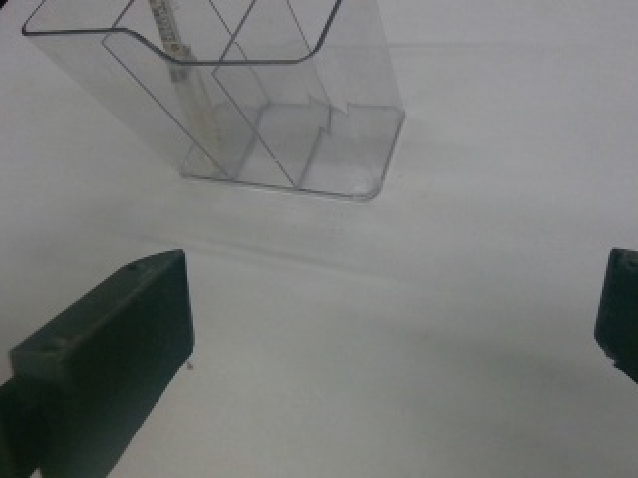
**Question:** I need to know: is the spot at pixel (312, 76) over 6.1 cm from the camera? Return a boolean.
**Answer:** true

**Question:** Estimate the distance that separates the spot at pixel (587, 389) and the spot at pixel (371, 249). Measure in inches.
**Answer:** 3.9 in

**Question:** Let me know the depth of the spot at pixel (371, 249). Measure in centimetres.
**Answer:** 19.7 cm

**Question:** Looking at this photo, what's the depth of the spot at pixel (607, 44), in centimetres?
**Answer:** 20.2 cm

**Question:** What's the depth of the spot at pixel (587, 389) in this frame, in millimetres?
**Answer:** 143 mm

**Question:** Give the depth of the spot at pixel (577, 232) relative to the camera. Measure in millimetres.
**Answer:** 168 mm

